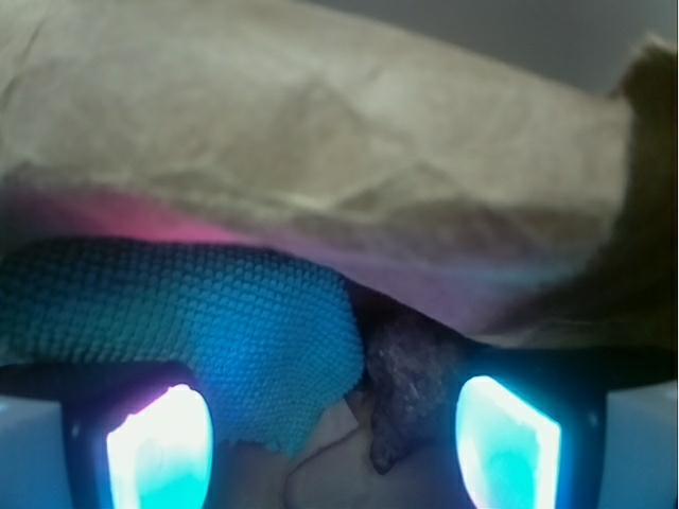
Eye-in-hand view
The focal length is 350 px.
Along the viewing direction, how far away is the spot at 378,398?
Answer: about 8.8cm
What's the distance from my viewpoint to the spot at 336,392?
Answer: about 9.1cm
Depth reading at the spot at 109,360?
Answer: about 6.4cm
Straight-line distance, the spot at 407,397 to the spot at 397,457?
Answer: about 1.8cm
